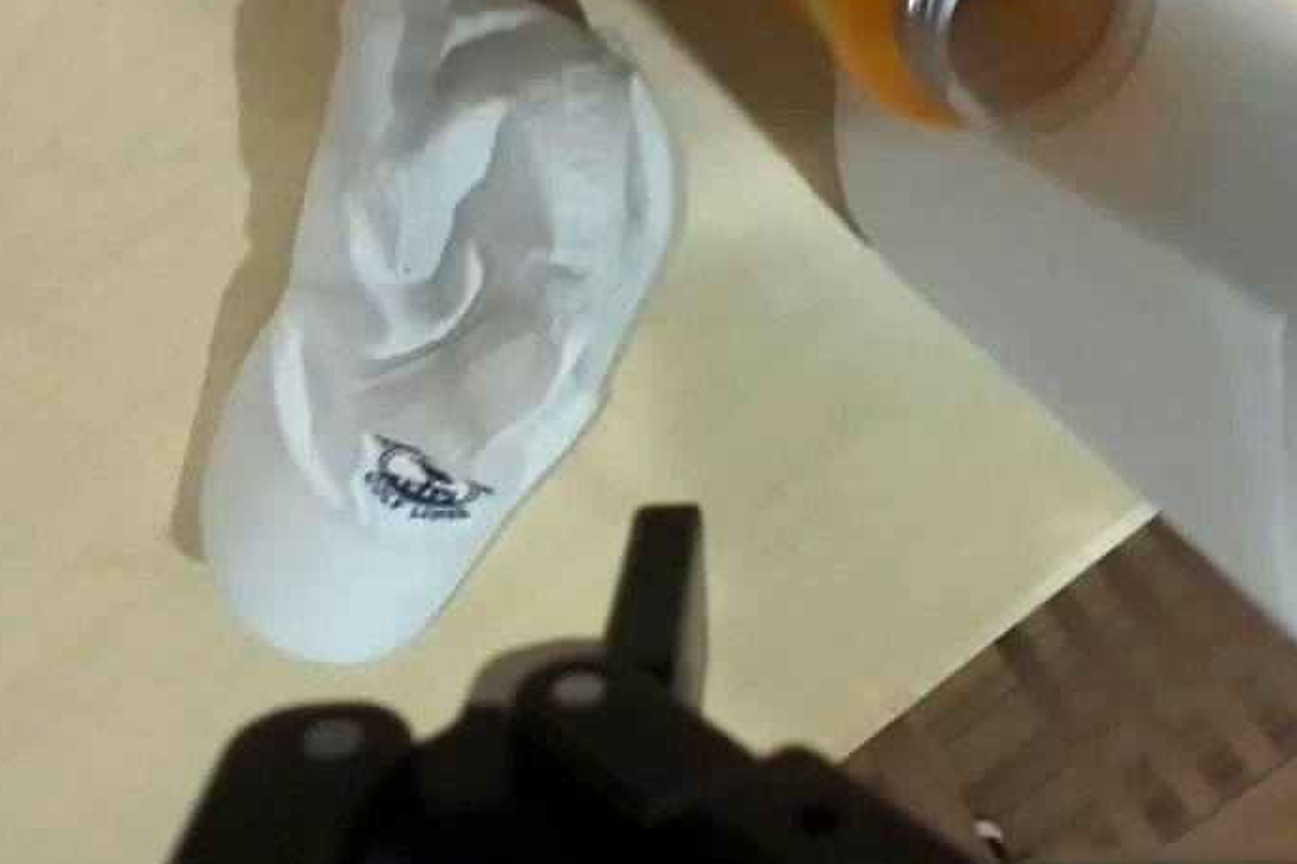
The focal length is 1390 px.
(1) Can you tell whether the white cap seen at (486, 224) is broader than 0.058 m? Write 1 for yes and 0 for no.
Solution: 1
(2) From this vantage point, how far off is the white cap seen at (486, 224), in m? Just the number.
Solution: 0.445
